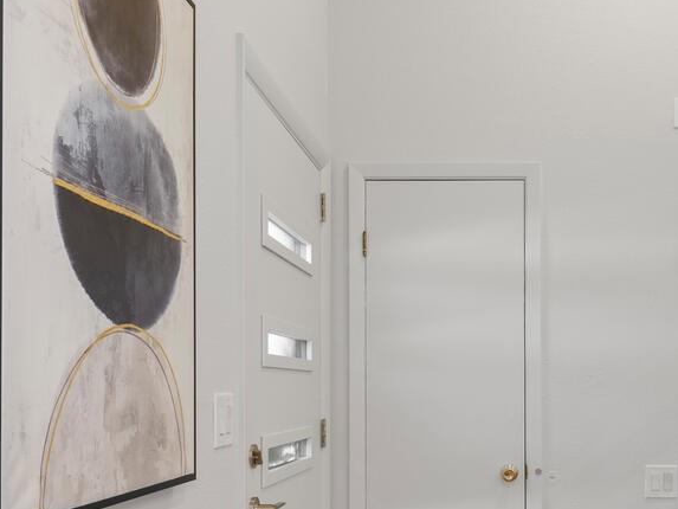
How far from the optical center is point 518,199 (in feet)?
10.6

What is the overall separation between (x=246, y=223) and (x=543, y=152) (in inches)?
57.1

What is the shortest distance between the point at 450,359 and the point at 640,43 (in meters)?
1.36

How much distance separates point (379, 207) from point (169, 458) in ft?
6.14

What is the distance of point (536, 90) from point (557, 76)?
0.31ft

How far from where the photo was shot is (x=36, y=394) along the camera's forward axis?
113 cm

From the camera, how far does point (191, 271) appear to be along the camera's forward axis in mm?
1729

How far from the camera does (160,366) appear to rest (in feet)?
5.07

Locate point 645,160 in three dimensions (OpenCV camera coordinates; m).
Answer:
(1.13, -0.34, 3.18)

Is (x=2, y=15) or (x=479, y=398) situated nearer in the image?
(x=2, y=15)

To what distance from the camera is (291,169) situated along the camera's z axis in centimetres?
279

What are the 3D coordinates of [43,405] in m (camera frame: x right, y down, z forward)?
(-0.36, 0.19, 1.15)

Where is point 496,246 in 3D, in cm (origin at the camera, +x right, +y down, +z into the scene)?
(59, -2, 323)

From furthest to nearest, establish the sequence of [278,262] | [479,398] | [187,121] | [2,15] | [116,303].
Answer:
[479,398], [278,262], [187,121], [116,303], [2,15]

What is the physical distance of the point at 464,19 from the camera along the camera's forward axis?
336 cm

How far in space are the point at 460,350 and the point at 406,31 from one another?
3.92 feet

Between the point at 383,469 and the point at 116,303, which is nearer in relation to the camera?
the point at 116,303

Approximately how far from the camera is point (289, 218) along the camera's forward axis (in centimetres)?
273

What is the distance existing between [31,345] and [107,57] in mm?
484

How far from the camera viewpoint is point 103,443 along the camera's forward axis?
1320 mm

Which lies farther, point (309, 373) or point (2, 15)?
point (309, 373)

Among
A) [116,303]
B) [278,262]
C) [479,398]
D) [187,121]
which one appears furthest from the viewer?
[479,398]

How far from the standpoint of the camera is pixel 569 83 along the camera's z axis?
129 inches
